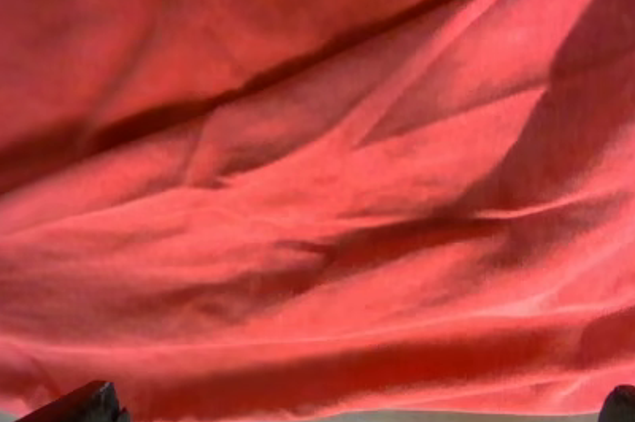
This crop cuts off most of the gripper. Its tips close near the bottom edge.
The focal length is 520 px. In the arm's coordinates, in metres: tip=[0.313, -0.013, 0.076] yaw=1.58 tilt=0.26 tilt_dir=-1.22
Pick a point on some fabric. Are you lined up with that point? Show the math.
Fabric: at (299, 178)
Spot straight below the gripper: (427, 202)
Offset right in the image ≈ -0.042 m
Offset up in the image ≈ 0.005 m
Image right, in the arm's axes = (cos(yaw), sin(yaw)) = (cos(1.58), sin(1.58)) = (-0.009, 1.000)
Image up, in the arm's axes = (-sin(yaw), cos(yaw)) = (-1.000, -0.009)
Move = offset right × image right + offset up × image up = -0.042 × (-0.009, 1.000) + 0.005 × (-1.000, -0.009) = (-0.005, -0.042) m
New position = tip + move = (0.313, -0.013) + (-0.005, -0.042) = (0.308, -0.055) m
Distance to move = √((-0.005)² + (-0.042)²) = 0.042 m
Lined up (within 0.02 m)? 0.042 ≥ 0.02, so no
